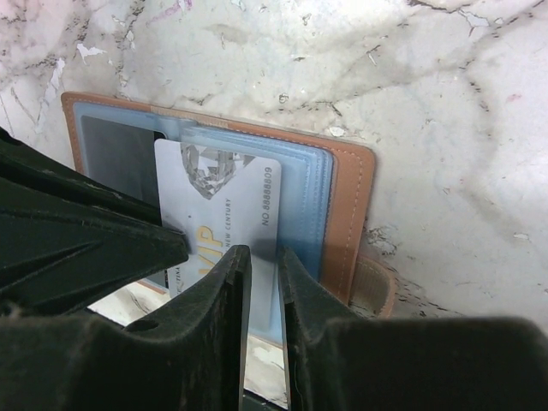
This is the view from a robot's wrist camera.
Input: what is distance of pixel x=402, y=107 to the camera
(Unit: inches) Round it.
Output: About 5in.
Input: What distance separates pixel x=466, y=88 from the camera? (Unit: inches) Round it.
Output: 4in, roughly.
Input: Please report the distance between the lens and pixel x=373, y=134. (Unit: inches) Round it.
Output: Roughly 5in.
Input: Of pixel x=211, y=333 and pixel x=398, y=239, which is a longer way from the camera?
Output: I'd go with pixel x=398, y=239.
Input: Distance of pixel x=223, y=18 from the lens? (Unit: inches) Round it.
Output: 5in, roughly.
